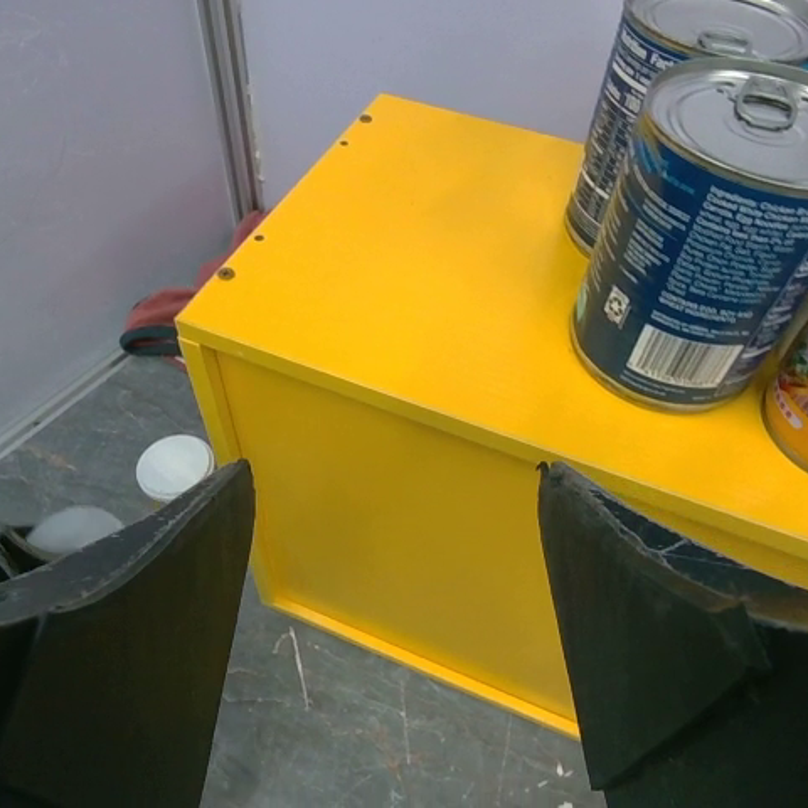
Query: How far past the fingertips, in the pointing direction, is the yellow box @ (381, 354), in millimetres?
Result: 122 millimeters
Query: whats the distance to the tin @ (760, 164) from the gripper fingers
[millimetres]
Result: 161 millimeters
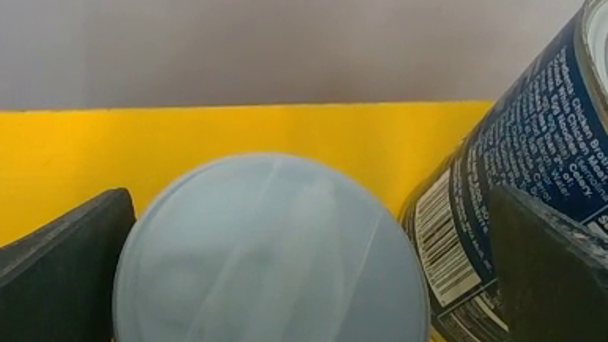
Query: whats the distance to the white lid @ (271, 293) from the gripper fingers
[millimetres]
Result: 38 millimeters
